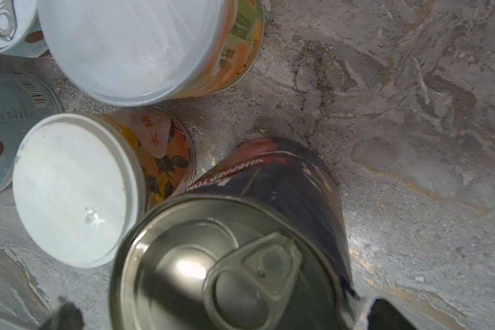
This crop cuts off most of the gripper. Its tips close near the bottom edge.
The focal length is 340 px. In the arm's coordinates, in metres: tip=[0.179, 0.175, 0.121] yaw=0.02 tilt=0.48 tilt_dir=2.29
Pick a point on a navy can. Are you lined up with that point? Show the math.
Navy can: at (234, 282)
Where the gripper would land: (220, 312)
Offset right in the picture ≈ 0.003 m
Offset up in the picture ≈ 0.009 m
Picture right, in the arm's axes = (cos(yaw), sin(yaw)) = (cos(0.02), sin(0.02)) = (1.000, 0.020)
Picture up, in the arm's axes = (-sin(yaw), cos(yaw)) = (-0.020, 1.000)
Move = offset right × picture right + offset up × picture up = 0.003 × (1.000, 0.020) + 0.009 × (-0.020, 1.000) = (0.003, 0.009) m
Goal = tip + move = (0.179, 0.175) + (0.003, 0.009) = (0.182, 0.184) m
Distance to move = √(0.003² + 0.009²) = 0.009 m
Lined up (within 0.02 m)? 0.009 < 0.02, so yes
